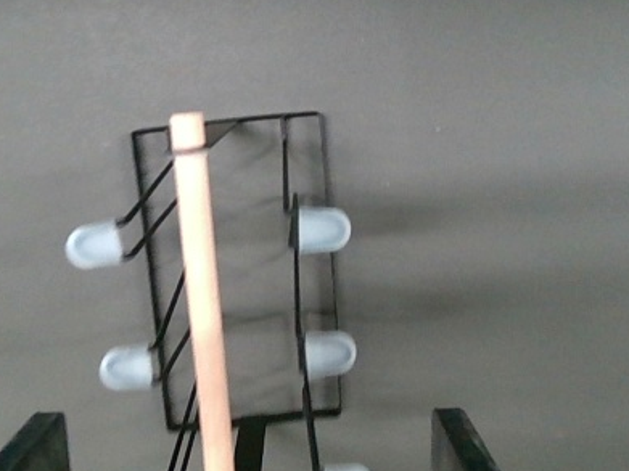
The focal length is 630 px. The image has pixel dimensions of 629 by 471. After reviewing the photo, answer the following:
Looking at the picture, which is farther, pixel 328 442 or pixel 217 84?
pixel 328 442

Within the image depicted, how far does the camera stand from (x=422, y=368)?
473 millimetres

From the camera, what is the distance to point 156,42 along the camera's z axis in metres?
0.415

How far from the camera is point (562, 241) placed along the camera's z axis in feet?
1.500

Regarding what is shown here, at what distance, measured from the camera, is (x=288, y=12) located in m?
0.415

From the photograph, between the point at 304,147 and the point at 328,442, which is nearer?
the point at 304,147

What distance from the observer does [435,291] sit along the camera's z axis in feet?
1.513

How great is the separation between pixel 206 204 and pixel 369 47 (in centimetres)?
21.9

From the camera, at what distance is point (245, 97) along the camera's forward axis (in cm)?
42.6

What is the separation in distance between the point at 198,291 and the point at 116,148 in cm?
21.3

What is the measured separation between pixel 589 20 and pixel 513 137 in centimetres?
9.3

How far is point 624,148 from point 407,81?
16.2cm

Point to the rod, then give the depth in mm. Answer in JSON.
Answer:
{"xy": [201, 339], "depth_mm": 257}

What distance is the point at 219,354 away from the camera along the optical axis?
26.1cm

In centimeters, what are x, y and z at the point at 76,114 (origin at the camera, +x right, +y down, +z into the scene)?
(-16.5, -8.4, 42.3)

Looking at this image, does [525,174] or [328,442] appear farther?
[328,442]

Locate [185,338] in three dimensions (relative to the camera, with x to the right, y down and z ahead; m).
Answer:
(-0.095, 0.075, 0.457)

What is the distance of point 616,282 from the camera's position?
1.528 feet
